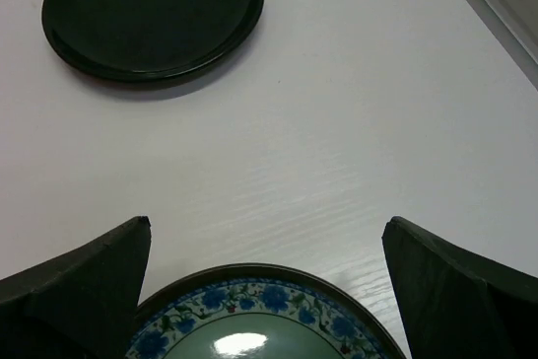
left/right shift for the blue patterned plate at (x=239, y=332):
Left: 0.013 meters
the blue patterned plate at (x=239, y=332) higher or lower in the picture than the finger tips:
Lower
